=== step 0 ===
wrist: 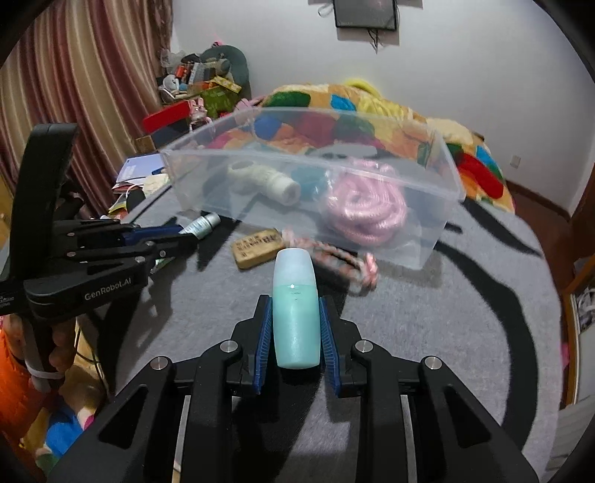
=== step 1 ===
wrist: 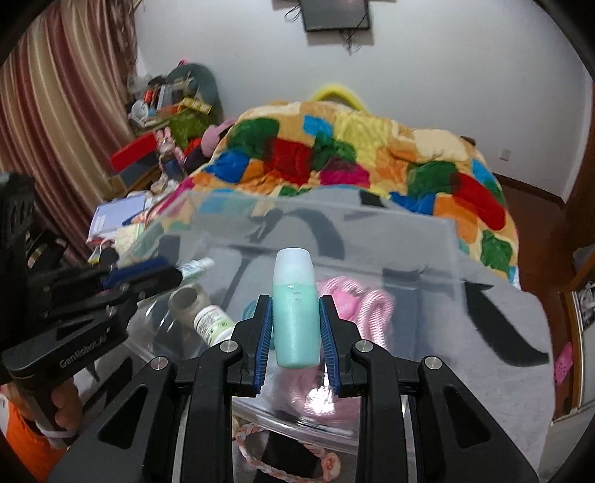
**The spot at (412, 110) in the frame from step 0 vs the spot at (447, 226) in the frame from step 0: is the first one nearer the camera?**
No

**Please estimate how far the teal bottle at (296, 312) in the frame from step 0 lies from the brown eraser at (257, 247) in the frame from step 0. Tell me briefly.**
About 7.8 cm.

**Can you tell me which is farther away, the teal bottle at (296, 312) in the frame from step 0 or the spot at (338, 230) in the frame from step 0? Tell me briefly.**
Farther: the spot at (338, 230) in the frame from step 0

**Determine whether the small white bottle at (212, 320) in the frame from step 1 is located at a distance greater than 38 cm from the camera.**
No

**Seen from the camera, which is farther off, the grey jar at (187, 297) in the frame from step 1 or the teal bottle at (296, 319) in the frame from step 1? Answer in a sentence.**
That would be the grey jar.

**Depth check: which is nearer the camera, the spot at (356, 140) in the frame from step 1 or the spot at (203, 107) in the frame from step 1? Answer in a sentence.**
The spot at (356, 140) in the frame from step 1 is closest.

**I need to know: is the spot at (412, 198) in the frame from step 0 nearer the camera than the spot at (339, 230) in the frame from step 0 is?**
Yes

